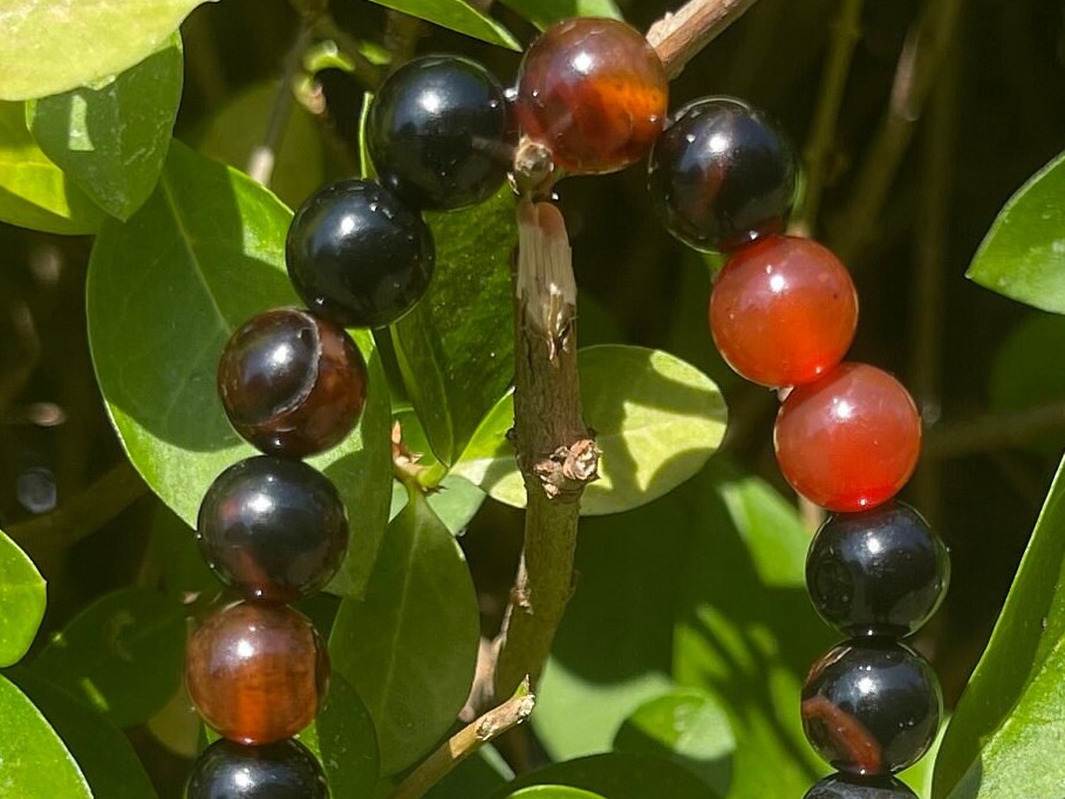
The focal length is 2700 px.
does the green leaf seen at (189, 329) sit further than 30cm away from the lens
no

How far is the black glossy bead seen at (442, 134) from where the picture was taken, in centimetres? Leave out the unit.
14.5

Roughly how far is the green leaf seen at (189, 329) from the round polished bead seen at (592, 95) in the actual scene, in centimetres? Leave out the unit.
2.7

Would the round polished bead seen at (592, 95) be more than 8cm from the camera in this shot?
yes

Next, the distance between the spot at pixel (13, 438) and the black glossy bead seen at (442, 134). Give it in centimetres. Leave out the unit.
6.3

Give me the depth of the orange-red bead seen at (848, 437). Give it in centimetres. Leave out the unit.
15.5

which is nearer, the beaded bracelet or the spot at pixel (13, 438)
beaded bracelet

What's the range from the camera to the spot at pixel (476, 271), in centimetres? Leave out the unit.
15.6

